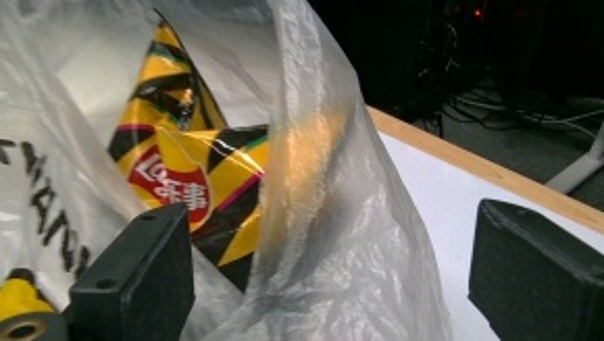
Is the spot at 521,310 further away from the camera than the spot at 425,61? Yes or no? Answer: No
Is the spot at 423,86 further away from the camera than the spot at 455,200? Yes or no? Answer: Yes
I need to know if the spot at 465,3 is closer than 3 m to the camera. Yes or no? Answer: Yes
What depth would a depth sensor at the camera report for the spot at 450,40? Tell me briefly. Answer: From where the picture was taken, the spot at 450,40 is about 1.89 m away.
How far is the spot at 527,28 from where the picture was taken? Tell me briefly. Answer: In this image, the depth of the spot at 527,28 is roughly 1.67 m.
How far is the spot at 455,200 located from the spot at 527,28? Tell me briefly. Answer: The straight-line distance between the spot at 455,200 and the spot at 527,28 is 1.52 m.
